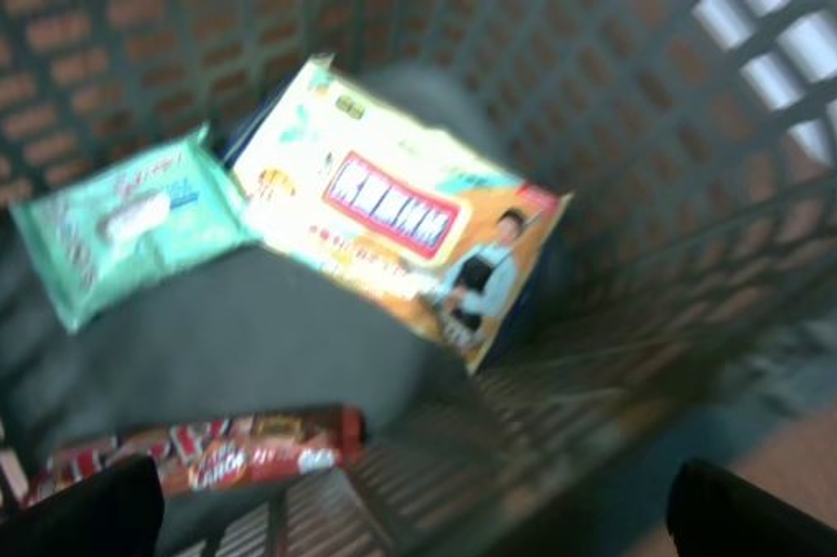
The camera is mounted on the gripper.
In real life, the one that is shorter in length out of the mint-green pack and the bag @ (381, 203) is the mint-green pack.
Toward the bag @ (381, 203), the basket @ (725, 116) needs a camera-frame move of 172 millimeters to the left, 27 millimeters down and 92 millimeters forward.
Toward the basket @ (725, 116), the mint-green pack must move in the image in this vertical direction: up.
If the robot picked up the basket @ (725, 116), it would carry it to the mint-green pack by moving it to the left in the frame.
